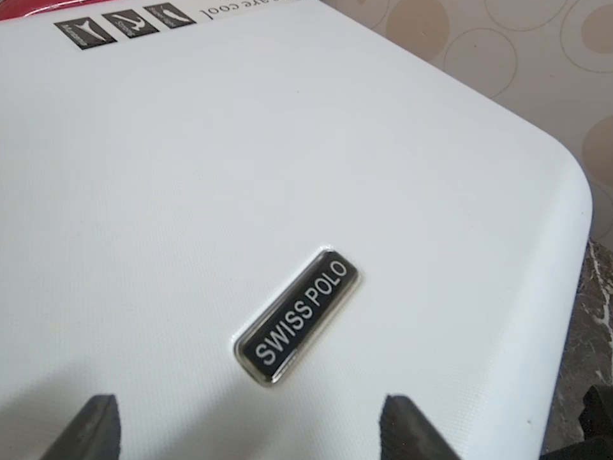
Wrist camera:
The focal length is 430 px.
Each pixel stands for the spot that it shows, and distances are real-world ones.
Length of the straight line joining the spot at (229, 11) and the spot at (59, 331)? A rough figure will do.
approx. 23 cm
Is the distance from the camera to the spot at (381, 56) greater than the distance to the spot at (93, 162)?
yes
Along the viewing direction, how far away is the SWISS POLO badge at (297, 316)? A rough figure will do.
approx. 14 cm
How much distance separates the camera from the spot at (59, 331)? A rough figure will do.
approx. 12 cm
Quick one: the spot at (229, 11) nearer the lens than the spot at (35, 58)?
no
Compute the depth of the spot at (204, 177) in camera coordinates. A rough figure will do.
approx. 16 cm
